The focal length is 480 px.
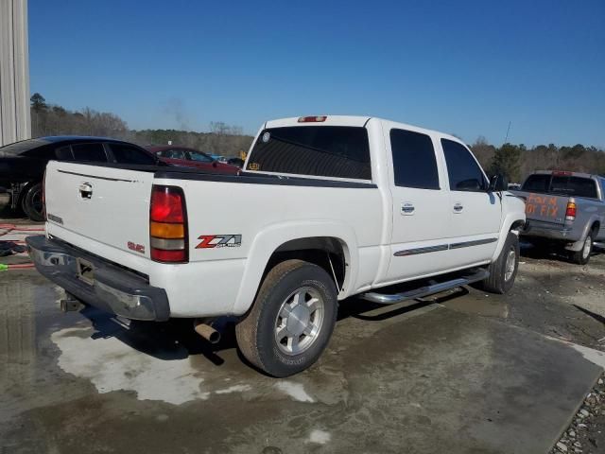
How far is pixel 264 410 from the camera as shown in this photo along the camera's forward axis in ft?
10.4

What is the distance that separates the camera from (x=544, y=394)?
369 centimetres

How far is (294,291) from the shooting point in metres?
3.52

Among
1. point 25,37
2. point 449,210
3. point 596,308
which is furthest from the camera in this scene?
point 25,37

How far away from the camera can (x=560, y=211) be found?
29.3 ft

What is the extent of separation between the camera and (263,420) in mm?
3049

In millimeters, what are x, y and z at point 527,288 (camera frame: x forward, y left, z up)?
(7348, -3423, -926)

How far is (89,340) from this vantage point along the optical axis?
4.07 metres

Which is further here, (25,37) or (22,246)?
(25,37)

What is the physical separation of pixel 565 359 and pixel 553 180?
6.76m

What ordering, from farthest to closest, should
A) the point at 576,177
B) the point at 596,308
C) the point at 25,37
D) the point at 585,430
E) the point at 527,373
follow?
the point at 25,37 > the point at 576,177 > the point at 596,308 > the point at 527,373 > the point at 585,430

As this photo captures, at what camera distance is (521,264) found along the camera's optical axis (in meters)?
9.38

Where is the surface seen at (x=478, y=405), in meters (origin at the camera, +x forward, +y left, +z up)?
(3.46, -1.26, -1.27)

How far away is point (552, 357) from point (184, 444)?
343cm

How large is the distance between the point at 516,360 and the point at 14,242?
7125mm

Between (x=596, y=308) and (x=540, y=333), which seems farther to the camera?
(x=596, y=308)

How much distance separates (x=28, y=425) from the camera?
2807 mm

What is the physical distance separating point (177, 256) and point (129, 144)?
7827 mm

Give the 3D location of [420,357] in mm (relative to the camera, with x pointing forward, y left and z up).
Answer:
(4258, -1036, -1144)

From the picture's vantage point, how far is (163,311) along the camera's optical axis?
9.19 feet

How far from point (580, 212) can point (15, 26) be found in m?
15.2

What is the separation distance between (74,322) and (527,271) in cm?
744

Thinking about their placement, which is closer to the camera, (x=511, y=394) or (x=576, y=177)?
(x=511, y=394)
